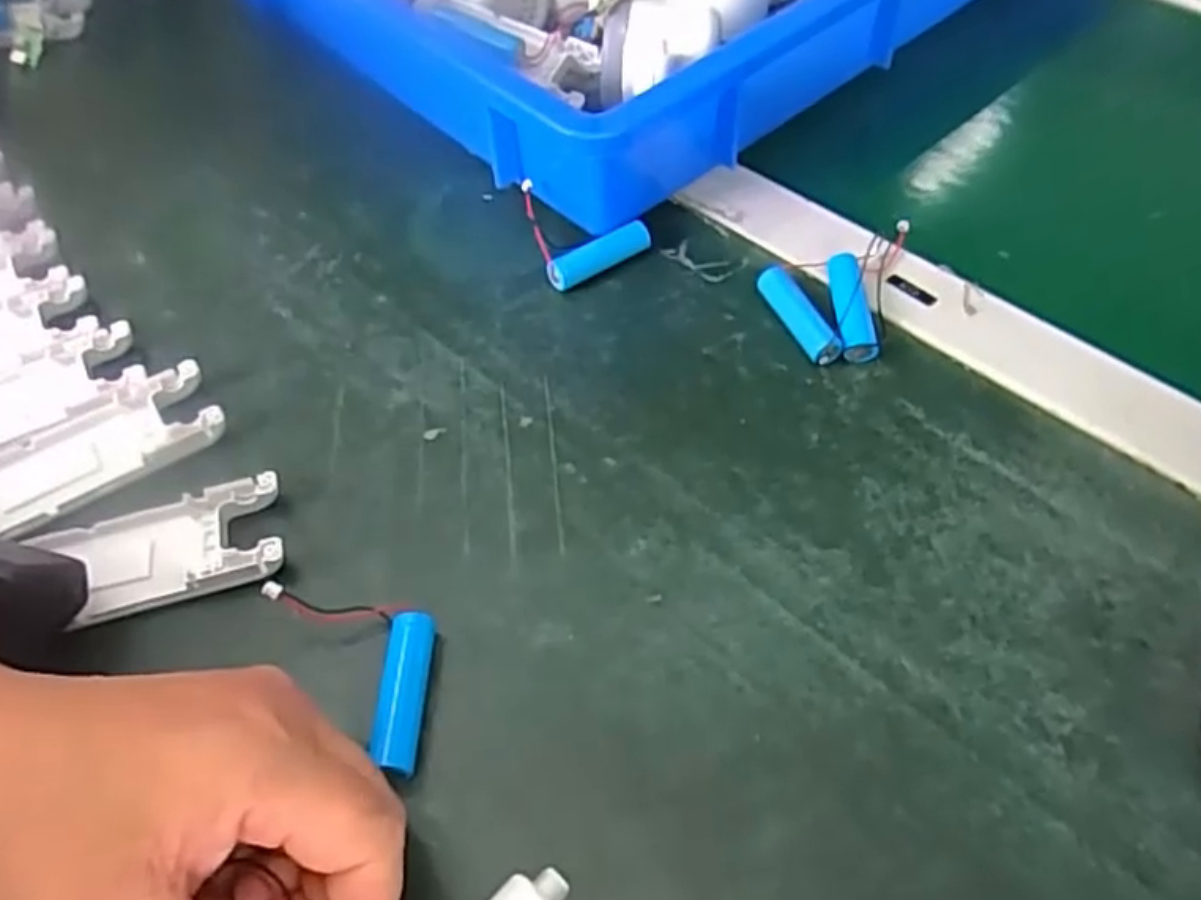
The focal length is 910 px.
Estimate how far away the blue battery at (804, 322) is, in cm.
38.9
